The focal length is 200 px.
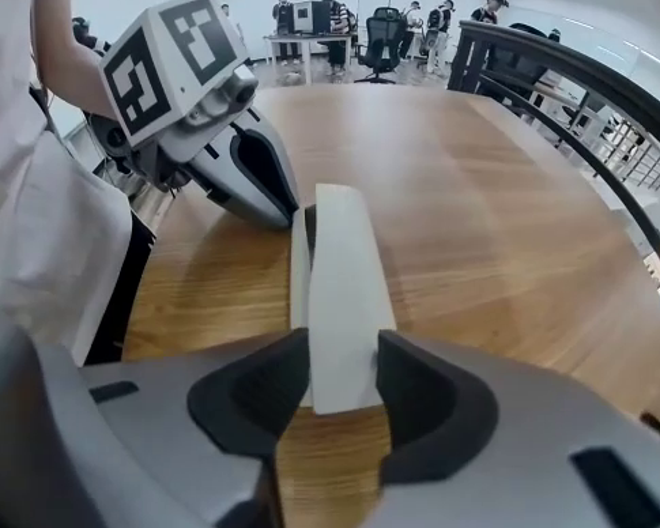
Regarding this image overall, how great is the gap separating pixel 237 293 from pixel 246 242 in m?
0.052

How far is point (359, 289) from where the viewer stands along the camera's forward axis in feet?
0.414

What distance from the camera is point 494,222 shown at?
195 millimetres

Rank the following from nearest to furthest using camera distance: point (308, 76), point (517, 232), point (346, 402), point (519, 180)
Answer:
point (346, 402)
point (517, 232)
point (519, 180)
point (308, 76)

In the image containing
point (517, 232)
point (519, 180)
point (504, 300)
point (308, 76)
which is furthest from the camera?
point (308, 76)

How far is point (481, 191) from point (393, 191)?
125 millimetres

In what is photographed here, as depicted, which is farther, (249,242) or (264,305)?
(249,242)

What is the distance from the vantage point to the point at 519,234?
7.26 inches

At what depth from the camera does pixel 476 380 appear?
5.1 cm

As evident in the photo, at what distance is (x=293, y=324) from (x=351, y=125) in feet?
1.077

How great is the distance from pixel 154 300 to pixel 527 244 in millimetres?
400

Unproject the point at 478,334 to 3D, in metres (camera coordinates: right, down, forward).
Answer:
(0.120, 0.062, 0.145)

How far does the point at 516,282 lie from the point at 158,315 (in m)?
0.342

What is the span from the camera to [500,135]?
0.974 ft

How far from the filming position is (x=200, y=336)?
0.155 m

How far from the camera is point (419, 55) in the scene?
298.7 cm

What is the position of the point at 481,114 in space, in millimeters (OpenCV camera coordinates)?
(374, -355, 346)

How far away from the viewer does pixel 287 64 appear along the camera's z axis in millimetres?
3118

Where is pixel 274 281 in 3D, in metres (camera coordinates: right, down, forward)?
(-0.048, 0.015, 0.177)

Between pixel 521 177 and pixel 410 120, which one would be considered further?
pixel 410 120

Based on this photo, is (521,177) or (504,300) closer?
(504,300)

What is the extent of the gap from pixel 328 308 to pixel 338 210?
7.0 cm

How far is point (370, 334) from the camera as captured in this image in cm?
11.7
